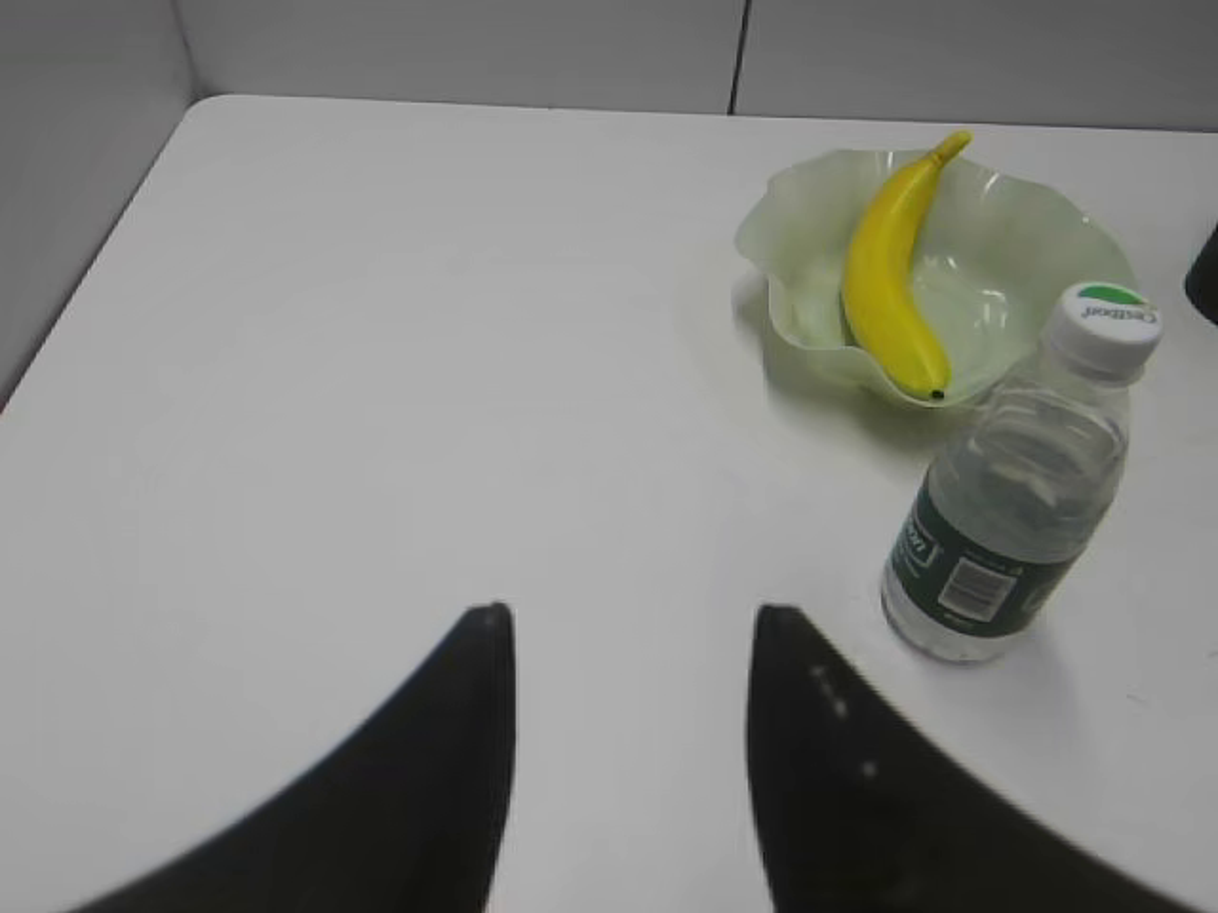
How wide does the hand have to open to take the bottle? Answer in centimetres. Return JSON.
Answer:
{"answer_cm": 5.5}
